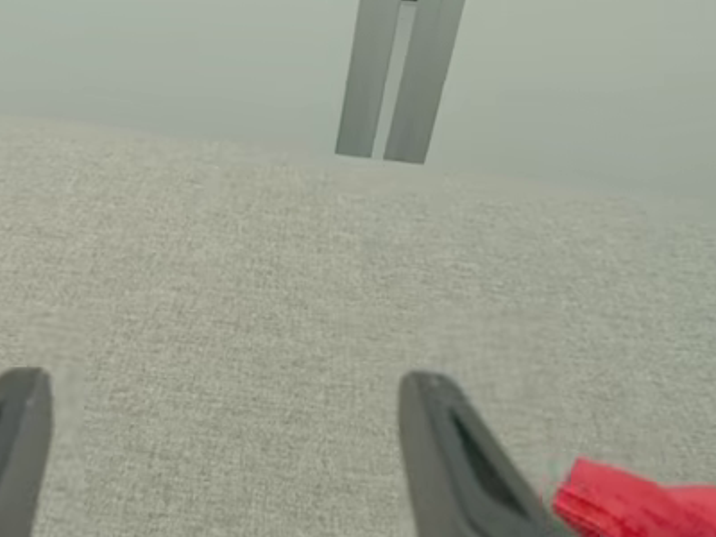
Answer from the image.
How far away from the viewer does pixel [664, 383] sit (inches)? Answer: 12.5
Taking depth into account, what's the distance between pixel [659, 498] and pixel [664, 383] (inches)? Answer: 3.8
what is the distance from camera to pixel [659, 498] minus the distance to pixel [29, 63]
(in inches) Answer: -19.3
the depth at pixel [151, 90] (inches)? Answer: 29.1
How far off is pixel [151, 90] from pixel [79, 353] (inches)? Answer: 19.8
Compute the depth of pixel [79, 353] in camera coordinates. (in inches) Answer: 10.9
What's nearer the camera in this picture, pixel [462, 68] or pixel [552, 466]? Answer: pixel [552, 466]
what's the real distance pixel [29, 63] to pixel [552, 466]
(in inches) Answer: 23.8
